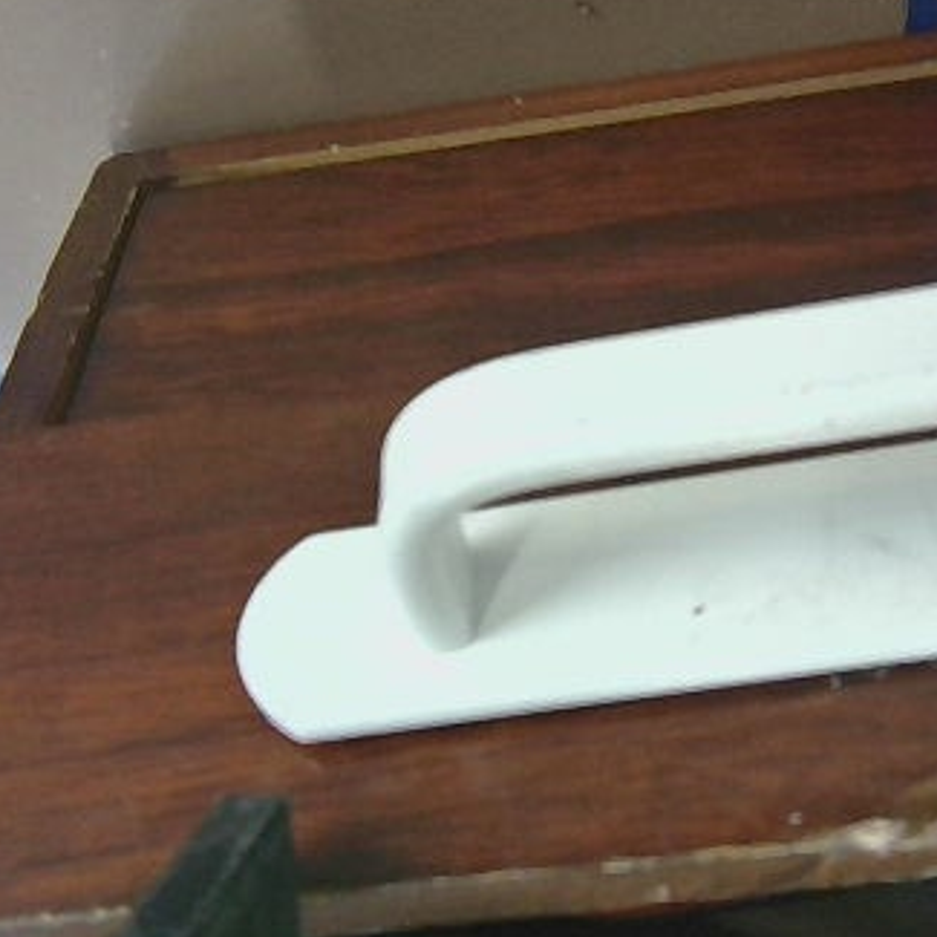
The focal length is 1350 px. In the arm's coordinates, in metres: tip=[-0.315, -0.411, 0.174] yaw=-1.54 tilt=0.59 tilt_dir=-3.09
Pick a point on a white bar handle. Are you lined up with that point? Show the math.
White bar handle: at (860, 393)
Where the gripper would land: (690, 788)
Gap right in the image ~ 0.017 m
Gap up in the image ~ 0.052 m
Image right, in the arm's axes = (cos(yaw), sin(yaw)) = (cos(-1.54), sin(-1.54)) = (0.031, -1.000)
Image up, in the arm's axes = (-sin(yaw), cos(yaw)) = (1.000, 0.031)
Move = gap right * image right + gap up * image up = 0.017 * (0.031, -1.000) + 0.052 * (1.000, 0.031) = (0.053, -0.015) m
New position = tip + move = (-0.315, -0.411) + (0.053, -0.015) = (-0.262, -0.426) m
Distance to move = sqrt(0.053**2 + (-0.015)**2) = 0.055 m
Lined up (within 0.02 m)? 0.055 >= 0.02, so no
